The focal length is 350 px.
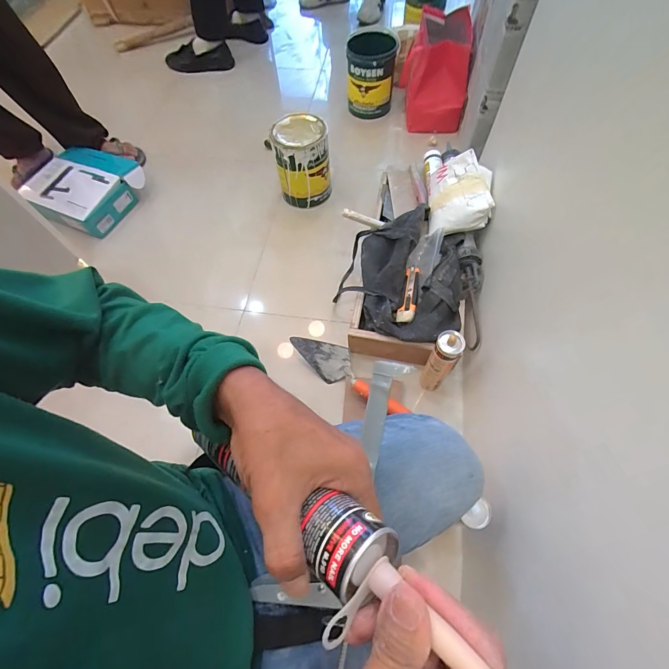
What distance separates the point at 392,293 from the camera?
0.799m

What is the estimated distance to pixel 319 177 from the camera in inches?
40.12

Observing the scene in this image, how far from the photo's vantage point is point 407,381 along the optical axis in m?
0.825

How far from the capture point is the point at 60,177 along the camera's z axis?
112.6cm

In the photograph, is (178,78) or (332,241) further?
(178,78)

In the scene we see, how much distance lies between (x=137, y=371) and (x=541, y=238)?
80.9 cm

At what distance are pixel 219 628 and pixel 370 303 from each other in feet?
2.015

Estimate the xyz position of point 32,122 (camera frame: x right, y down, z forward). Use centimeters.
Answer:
(-98.1, -68.9, 113.4)

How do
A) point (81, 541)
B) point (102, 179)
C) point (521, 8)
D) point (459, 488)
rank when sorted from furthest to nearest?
point (102, 179)
point (521, 8)
point (459, 488)
point (81, 541)

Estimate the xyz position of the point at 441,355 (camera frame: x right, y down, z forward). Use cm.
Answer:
(20.4, 4.1, 66.3)

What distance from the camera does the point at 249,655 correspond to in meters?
0.363

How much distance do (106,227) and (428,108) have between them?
1117 millimetres

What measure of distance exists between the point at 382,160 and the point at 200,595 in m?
1.402

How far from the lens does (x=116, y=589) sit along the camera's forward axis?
0.261 m

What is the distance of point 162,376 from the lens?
0.276 m

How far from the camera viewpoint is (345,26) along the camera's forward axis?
1.974 metres

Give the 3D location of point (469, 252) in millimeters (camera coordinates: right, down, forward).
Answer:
(308, -187, 797)

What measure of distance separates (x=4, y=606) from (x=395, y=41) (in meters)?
1.538

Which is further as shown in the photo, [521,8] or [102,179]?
[102,179]

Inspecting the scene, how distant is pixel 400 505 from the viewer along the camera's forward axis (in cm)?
42.1

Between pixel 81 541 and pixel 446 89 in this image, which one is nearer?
pixel 81 541

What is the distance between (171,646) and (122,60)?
2.217m

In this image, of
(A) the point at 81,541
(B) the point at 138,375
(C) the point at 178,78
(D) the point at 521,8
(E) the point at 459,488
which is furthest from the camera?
(C) the point at 178,78
